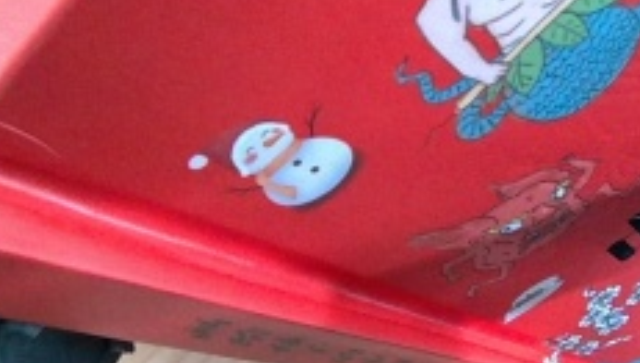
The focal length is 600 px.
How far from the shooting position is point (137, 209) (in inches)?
2.93

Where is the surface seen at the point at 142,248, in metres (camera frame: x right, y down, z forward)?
(-0.021, 0.008, 0.074)

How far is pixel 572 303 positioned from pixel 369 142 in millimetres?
73

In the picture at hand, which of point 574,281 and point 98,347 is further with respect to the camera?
point 574,281

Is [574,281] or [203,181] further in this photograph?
[574,281]

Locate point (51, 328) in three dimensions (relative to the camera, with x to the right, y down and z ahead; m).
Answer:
(-0.035, 0.019, 0.082)

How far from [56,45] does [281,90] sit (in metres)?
0.025

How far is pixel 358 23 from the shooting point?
0.219ft

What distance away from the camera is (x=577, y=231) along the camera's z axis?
10.5 centimetres

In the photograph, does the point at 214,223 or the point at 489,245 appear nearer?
the point at 214,223

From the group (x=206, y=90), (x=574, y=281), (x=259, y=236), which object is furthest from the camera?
(x=574, y=281)

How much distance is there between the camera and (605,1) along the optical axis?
0.231 feet

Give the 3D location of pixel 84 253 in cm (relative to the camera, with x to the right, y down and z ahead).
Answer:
(-2.6, 0.8, 7.0)

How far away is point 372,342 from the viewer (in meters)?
0.099

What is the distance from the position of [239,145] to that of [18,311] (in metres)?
0.032

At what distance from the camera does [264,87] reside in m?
0.073

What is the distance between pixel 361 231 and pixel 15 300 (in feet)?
0.151

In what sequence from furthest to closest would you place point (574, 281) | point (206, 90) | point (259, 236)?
point (574, 281), point (259, 236), point (206, 90)

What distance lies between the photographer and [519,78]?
7.6cm

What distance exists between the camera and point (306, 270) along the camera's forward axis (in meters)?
0.094

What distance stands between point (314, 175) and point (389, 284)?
30 mm

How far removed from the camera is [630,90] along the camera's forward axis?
0.268 ft
